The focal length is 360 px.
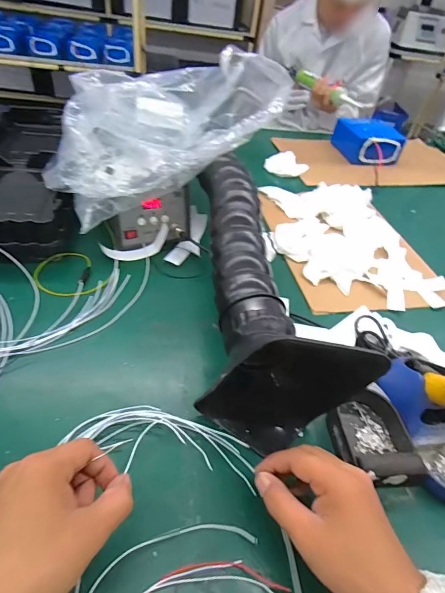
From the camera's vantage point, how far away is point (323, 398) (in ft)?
1.251

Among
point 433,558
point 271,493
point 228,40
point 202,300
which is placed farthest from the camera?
point 228,40

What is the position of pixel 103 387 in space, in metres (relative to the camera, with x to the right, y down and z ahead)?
(-0.135, 0.104, 0.409)

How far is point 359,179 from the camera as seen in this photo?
0.856 metres

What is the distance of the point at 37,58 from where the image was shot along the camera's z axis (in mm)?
1610

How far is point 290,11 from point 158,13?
4.061ft

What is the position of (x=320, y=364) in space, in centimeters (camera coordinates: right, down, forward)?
(10.3, 7.2, 38.1)

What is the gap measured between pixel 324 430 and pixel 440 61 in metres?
2.650

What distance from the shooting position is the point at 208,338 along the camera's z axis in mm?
481

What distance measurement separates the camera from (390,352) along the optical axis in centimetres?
48.2

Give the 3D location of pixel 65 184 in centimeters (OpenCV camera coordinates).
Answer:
(-19.4, -13.9, 44.5)

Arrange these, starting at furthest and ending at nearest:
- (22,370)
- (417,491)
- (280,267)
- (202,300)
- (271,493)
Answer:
(280,267)
(202,300)
(22,370)
(417,491)
(271,493)

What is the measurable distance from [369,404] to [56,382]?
36.1 centimetres

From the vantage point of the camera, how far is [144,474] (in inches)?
13.54

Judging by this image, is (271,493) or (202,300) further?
(202,300)

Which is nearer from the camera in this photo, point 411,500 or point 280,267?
point 411,500

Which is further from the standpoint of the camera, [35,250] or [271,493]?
[35,250]

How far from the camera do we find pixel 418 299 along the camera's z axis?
587mm

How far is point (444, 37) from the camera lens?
212.3cm

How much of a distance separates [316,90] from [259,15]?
1552 millimetres

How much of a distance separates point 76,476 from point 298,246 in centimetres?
48.4

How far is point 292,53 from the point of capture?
4.031 feet

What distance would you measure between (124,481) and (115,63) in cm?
188.4
